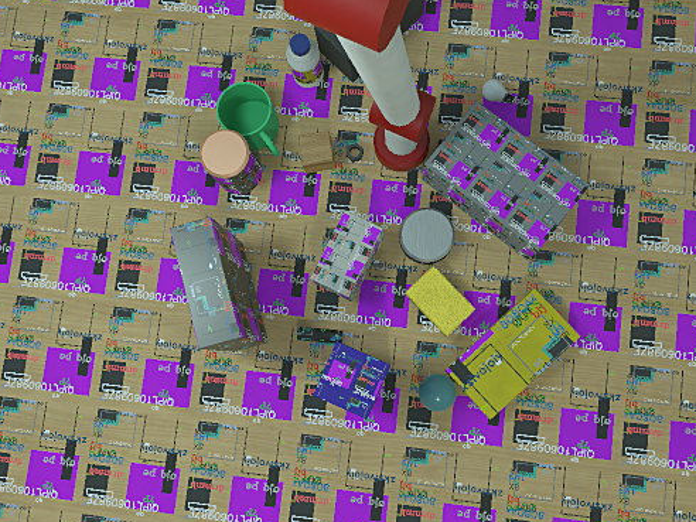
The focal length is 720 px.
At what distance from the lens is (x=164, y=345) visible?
44.76 inches

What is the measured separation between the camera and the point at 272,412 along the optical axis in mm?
1111

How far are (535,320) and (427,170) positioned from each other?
275mm

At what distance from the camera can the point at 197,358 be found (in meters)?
1.131

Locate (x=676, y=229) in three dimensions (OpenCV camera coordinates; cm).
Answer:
(50.8, -4.8, 111.0)

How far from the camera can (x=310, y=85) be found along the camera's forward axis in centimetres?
117.5

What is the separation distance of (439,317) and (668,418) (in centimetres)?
37.5

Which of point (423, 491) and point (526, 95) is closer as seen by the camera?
point (423, 491)

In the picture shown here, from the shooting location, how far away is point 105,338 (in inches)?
45.08

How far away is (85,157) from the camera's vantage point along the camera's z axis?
119.1 centimetres

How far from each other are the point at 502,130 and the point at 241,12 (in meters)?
0.487

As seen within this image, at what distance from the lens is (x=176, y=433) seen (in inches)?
43.93

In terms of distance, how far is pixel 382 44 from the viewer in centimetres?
51.3

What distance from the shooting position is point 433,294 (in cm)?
108.4

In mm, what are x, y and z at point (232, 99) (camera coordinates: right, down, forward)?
(-183, -255, 1149)

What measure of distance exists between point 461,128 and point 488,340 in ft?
1.038

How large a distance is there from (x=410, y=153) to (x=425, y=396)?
14.67 inches

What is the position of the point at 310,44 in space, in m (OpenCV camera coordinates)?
(-0.056, -0.326, 1.094)

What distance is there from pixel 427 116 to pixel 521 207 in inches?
7.52
